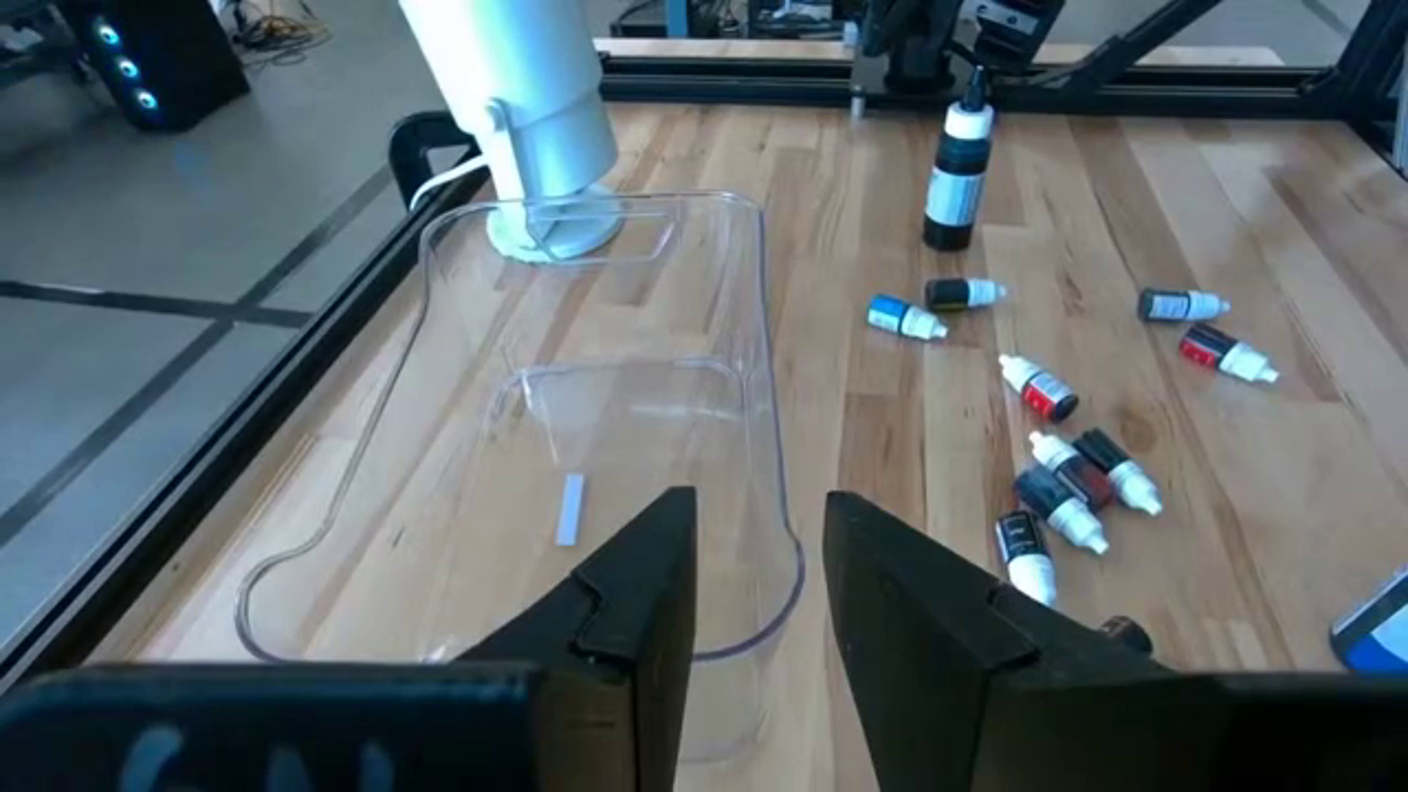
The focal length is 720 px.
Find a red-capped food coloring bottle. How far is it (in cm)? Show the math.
Position in the image: (1048, 394)
Opposite edges: (999, 359), (1070, 412)
Apparent span = √((1070 - 999)² + (412 - 359)²) = 89 px
True span ≈ 4.9 cm
Depth = focal length × true span / apparent span = 720 × 4.9 / 89 = 39.6 cm
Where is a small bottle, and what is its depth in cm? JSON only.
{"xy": [1211, 348], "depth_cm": 40.1}
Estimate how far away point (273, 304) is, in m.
1.980
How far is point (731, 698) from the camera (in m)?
0.289
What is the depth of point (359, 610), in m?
0.328
